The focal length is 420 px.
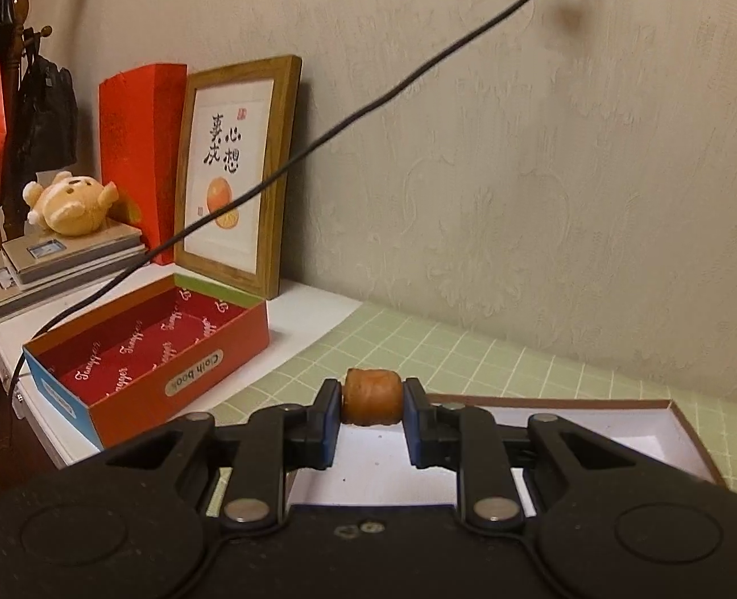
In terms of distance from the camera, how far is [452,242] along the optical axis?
20.16 inches

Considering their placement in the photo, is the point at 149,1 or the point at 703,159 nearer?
the point at 703,159

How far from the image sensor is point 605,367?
0.458 metres

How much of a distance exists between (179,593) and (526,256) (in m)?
0.485

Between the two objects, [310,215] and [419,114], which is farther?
[310,215]

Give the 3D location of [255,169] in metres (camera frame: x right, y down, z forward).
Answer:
(-0.159, -0.181, 0.556)

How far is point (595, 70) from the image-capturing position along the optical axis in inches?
13.84

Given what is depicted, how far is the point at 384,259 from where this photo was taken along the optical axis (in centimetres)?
57.2

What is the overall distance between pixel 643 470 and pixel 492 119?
1.461ft

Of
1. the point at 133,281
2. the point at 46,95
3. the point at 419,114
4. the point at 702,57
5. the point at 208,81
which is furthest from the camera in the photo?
the point at 46,95

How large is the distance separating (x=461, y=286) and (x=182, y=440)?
0.473 metres

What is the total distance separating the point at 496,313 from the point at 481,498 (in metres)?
0.472

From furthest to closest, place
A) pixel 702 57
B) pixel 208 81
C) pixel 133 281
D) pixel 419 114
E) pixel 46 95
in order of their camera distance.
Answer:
pixel 46 95 → pixel 133 281 → pixel 208 81 → pixel 419 114 → pixel 702 57

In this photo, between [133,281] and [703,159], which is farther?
[133,281]

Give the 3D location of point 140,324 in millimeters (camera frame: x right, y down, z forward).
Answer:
(-290, 33, 481)

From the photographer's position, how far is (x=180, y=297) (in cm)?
52.4

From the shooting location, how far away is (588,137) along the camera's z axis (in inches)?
15.12

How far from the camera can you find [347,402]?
0.461 ft

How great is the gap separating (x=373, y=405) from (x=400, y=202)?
0.425 m

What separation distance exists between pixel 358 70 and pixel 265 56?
0.173 m

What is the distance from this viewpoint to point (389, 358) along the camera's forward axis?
0.455 meters

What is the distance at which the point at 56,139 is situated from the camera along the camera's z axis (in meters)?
0.802

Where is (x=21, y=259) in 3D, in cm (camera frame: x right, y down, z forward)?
(-58.7, -6.2, 53.4)
